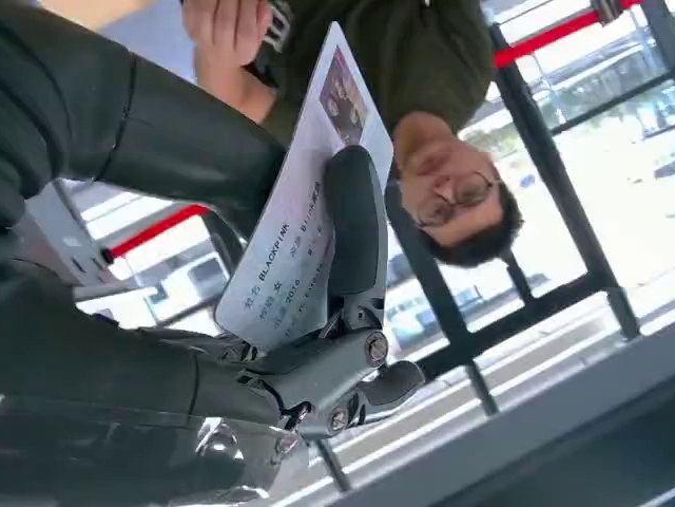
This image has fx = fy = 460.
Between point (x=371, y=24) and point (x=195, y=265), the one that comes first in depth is point (x=371, y=24).
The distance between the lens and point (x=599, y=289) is 3.20 m.
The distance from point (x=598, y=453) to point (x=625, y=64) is 2.64 m.
